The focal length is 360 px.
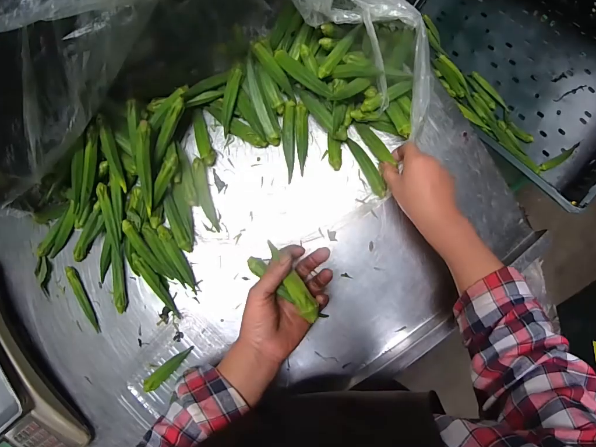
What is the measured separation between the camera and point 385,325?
1.488ft

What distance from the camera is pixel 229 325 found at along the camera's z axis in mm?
455

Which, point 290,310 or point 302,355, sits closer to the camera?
point 290,310

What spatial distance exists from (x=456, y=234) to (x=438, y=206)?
37 mm

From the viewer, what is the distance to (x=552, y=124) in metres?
0.620

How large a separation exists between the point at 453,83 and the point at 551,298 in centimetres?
105.0

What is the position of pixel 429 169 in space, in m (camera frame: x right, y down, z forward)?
(0.145, -0.059, 0.376)

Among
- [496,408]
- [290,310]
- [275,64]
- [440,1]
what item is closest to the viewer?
[496,408]

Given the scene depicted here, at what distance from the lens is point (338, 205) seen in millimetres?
464

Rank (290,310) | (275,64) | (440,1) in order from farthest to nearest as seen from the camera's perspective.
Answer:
(440,1), (275,64), (290,310)

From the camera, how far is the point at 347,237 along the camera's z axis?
0.460 m

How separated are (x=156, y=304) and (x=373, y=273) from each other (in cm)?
29.6

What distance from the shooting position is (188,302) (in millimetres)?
456

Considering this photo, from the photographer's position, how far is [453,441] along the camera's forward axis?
218 millimetres

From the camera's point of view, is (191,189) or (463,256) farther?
(191,189)

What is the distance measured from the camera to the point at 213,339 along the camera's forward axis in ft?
1.482

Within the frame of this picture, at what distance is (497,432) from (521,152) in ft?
2.165

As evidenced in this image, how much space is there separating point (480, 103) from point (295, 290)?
0.633 meters

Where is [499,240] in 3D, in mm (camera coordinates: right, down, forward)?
(290, 30, 463)

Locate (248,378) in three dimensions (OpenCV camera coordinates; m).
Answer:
(-0.057, 0.159, 0.347)

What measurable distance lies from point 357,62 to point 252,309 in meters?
0.320

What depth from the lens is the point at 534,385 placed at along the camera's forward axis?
0.808 feet

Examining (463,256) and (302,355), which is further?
(302,355)
